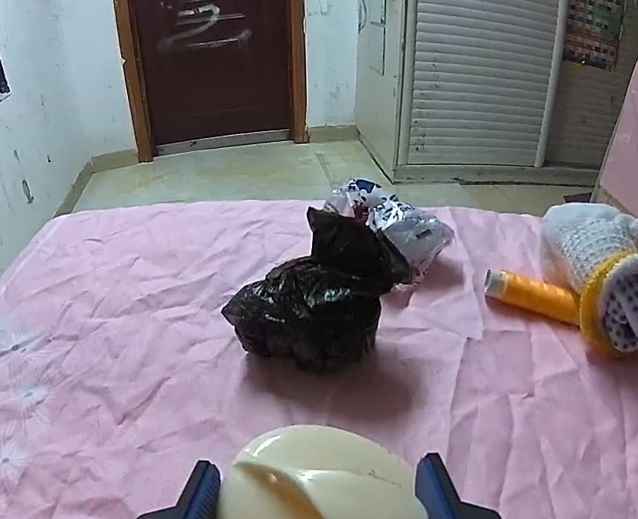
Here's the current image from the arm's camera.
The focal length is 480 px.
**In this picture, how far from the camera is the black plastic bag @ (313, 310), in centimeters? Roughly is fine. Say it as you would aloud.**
seventeen centimetres

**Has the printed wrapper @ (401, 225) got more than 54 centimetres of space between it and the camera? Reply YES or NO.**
NO

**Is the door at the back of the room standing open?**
No, the door is shut.

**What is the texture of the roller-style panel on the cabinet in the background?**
Horizontal slats or ridges

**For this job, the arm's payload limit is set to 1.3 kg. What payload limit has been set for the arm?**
1.3 kg

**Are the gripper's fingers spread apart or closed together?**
Open, spread apart

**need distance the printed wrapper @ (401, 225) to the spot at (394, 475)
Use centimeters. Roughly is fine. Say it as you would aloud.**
fifteen centimetres

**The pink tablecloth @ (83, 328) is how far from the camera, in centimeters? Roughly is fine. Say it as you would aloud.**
twenty-one centimetres

